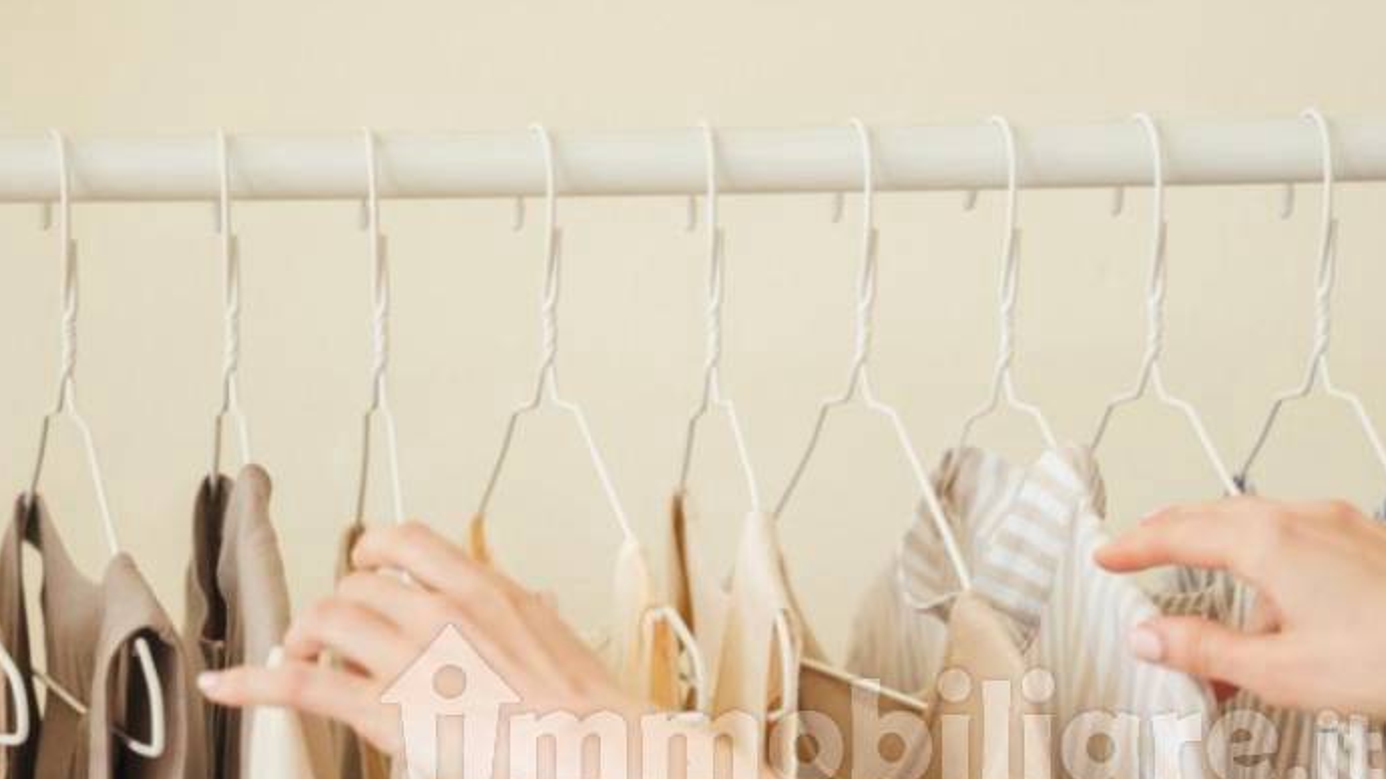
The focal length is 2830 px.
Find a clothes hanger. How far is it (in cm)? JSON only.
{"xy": [91, 452], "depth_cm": 104.9}
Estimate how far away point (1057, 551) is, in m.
1.09
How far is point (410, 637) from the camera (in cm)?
90.3
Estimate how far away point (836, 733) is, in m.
1.09
